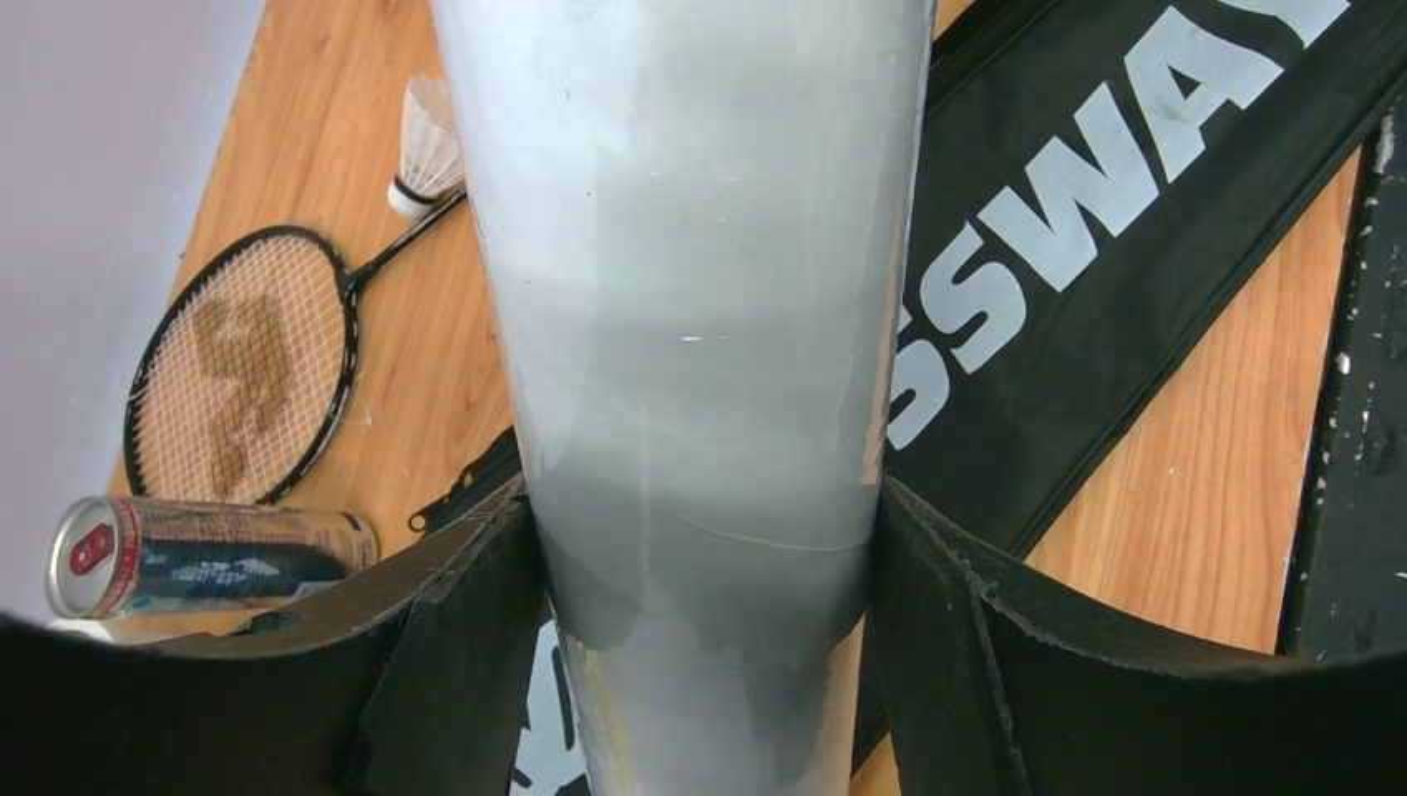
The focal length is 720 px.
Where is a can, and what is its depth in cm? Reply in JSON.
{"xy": [148, 556], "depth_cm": 30.1}
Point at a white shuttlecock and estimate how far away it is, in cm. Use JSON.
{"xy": [432, 161], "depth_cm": 41.6}
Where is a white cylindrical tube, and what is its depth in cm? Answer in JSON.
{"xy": [691, 131], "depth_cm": 7.4}
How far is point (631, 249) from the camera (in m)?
0.08
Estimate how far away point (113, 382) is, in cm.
54.7
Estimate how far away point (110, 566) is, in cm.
29.2
